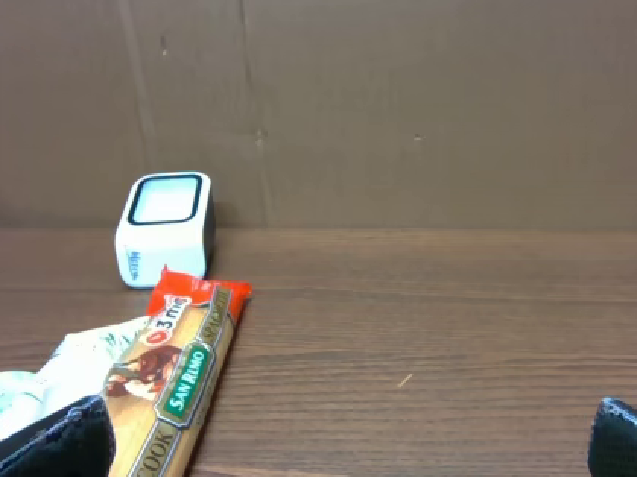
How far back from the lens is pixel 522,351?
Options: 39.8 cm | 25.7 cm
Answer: 39.8 cm
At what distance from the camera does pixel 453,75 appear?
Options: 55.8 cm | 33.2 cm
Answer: 55.8 cm
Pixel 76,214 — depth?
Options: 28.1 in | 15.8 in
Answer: 28.1 in
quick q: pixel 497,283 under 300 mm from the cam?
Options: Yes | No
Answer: No
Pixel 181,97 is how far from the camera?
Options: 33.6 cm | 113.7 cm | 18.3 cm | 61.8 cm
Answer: 61.8 cm
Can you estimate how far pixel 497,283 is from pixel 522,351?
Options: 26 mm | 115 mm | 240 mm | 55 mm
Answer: 115 mm
